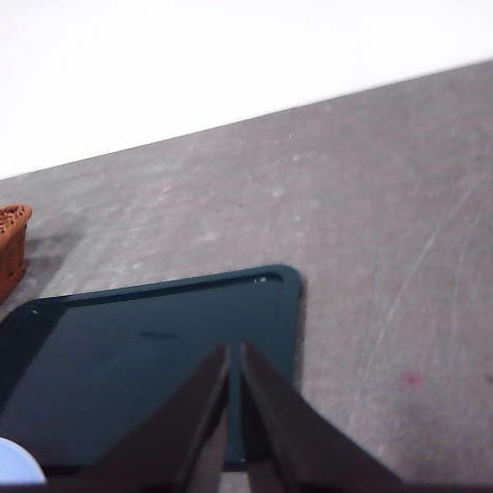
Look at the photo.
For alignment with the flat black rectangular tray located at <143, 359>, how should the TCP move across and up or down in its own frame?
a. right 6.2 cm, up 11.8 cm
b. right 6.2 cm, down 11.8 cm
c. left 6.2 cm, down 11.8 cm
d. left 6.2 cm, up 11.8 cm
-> c. left 6.2 cm, down 11.8 cm
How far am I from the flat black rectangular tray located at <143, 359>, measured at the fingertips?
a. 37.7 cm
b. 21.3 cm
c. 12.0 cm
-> b. 21.3 cm
